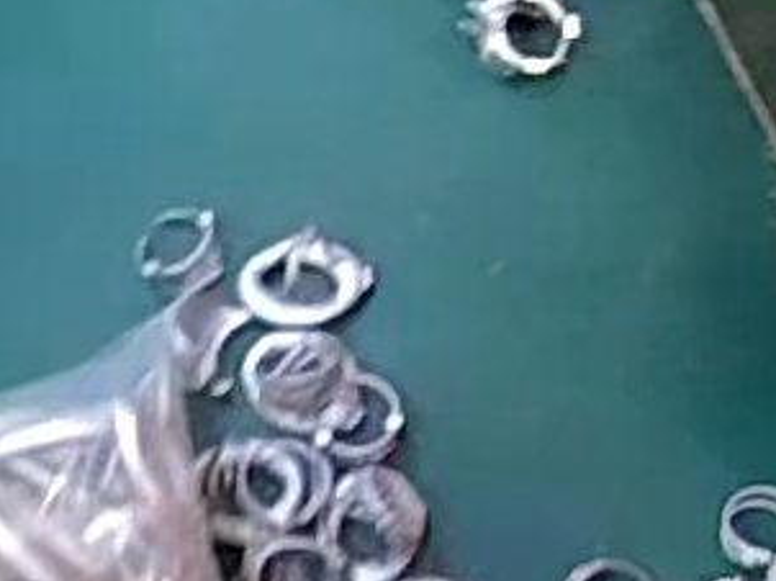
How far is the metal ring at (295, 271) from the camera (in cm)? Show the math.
Edges: (235, 279), (376, 279)
Actual span: about 4.1 cm
Span in the image = 376 - 235 = 141 px
Focal length: about 1490 px
Depth = focal length * actual span / span in the image = 1490 * 4.1 / 141 = 43.3 cm
